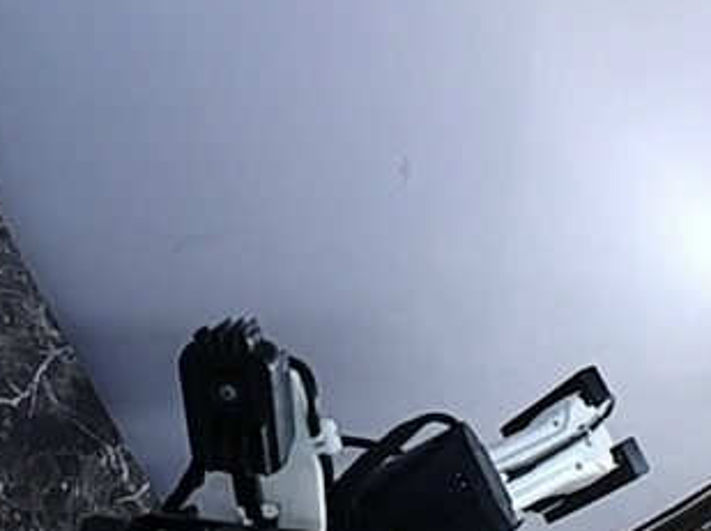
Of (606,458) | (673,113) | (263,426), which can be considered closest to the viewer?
(263,426)

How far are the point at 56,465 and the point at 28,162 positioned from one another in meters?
0.373

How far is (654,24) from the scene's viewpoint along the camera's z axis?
0.808 meters

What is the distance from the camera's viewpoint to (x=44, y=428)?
64.2 centimetres

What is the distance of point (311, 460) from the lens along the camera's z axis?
11.31 inches

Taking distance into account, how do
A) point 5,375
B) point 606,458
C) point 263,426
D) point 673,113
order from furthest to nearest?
point 673,113 → point 5,375 → point 606,458 → point 263,426

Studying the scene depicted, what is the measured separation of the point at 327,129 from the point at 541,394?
1.206ft

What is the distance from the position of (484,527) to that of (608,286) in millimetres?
550

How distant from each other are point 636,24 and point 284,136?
0.409 meters

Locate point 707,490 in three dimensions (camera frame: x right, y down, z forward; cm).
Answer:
(41.9, 26.4, 84.7)

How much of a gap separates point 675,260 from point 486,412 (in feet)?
0.868

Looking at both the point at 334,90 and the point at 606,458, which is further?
the point at 334,90

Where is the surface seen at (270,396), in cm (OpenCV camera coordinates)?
(-2.8, 4.5, 26.6)

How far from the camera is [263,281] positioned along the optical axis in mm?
838

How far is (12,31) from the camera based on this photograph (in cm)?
81.9

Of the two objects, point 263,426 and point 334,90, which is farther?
point 334,90

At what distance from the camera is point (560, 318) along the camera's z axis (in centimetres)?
83.8

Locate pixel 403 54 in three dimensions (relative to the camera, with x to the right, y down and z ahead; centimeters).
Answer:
(5.5, -22.2, 81.7)

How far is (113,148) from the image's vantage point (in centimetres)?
82.8

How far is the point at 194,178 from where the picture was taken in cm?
82.9

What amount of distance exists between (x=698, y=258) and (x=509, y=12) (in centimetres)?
33.9

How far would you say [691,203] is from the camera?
2.706 feet

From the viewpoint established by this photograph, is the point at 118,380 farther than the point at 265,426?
Yes
